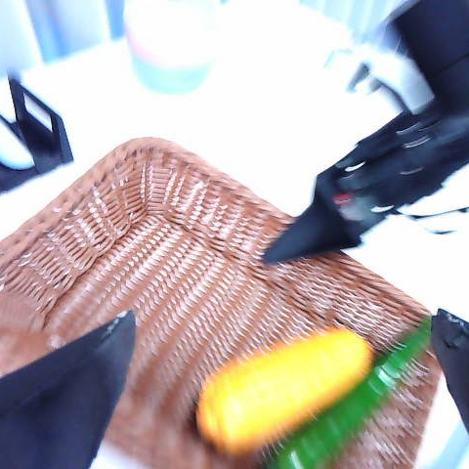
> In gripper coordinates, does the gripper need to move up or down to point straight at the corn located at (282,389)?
Down.
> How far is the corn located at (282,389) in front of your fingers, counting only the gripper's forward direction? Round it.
0.12 m.
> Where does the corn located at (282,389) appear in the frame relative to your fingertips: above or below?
Below.
